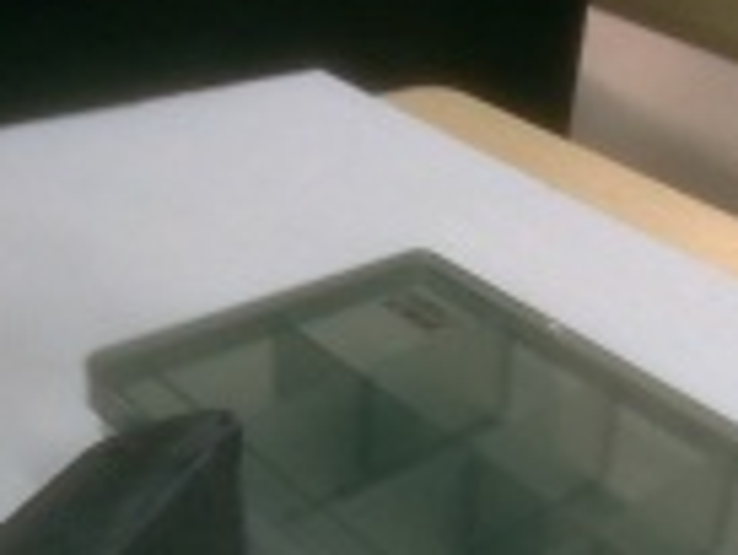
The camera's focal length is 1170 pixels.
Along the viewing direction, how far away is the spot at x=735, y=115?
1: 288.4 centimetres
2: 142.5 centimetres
1
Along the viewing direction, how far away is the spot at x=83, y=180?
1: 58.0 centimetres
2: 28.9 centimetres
1
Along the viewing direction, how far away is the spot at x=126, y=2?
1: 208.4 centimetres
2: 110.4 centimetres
2
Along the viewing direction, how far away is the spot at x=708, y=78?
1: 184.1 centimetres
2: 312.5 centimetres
2
